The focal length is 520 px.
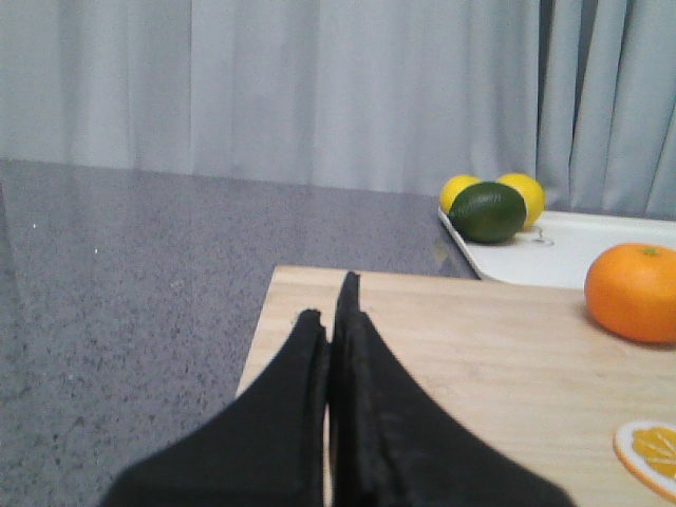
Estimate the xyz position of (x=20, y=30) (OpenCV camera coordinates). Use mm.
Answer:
(-441, -277, 722)

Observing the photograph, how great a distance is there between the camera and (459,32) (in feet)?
2.38

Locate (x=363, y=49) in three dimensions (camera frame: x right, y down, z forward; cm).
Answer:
(3.5, -25.6, 73.6)

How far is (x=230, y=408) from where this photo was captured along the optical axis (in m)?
0.07

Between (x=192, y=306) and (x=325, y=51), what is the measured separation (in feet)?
1.58

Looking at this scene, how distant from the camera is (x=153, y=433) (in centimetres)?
25.1

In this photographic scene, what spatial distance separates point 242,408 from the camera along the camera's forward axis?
7.3 cm

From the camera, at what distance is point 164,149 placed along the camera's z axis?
0.78 metres

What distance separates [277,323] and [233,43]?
1.713ft

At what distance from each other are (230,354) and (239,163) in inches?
19.80

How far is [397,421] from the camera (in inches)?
2.78

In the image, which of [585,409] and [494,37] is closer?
[585,409]

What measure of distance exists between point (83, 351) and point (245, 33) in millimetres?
538

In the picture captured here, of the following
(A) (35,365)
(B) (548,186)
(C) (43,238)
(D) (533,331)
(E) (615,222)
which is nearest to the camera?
(A) (35,365)

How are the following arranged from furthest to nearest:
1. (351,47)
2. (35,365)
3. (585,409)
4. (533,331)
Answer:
(351,47) > (533,331) > (35,365) > (585,409)

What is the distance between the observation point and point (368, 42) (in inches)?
28.86

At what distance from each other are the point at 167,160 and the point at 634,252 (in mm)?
639

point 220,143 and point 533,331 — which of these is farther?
point 220,143

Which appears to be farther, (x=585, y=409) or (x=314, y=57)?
(x=314, y=57)

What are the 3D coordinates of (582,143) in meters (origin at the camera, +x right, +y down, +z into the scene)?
(0.363, -0.129, 0.777)

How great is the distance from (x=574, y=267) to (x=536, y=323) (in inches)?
7.55

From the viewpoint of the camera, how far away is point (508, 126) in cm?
76.0

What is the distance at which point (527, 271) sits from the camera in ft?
1.65
